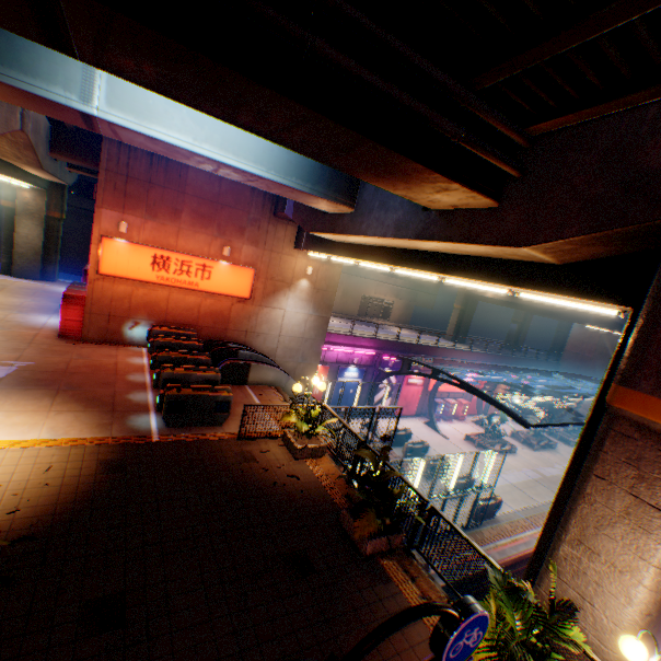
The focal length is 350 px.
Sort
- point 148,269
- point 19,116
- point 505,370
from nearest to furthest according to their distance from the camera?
point 19,116 < point 148,269 < point 505,370

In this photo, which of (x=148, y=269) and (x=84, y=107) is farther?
(x=148, y=269)

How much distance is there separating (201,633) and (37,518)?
3.82 m

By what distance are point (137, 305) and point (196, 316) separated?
2635mm

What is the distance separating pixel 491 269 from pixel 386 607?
7569 mm

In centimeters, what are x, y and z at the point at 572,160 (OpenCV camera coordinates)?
(411, -288, 600)

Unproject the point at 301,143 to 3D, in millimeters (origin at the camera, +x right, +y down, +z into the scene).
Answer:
(-525, -3375, 6406)

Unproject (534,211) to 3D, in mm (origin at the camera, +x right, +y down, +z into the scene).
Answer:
(3736, -2170, 6453)

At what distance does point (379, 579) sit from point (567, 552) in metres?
3.40

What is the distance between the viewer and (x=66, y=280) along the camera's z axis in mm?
28002

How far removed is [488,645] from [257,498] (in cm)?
537

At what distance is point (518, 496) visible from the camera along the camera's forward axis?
23.7 metres

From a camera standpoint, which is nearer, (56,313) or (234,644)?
(234,644)

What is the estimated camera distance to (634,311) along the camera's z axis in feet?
20.3

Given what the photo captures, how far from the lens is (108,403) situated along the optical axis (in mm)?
10896

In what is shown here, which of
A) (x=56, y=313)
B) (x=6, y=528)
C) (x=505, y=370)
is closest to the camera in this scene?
(x=6, y=528)

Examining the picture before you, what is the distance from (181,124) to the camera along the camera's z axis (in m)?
8.77

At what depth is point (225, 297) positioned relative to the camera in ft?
59.1

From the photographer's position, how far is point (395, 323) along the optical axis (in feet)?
183

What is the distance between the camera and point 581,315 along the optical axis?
1395 inches

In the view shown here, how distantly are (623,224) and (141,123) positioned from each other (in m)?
9.96

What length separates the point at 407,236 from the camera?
30.5 ft

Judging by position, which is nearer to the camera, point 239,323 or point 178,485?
point 178,485
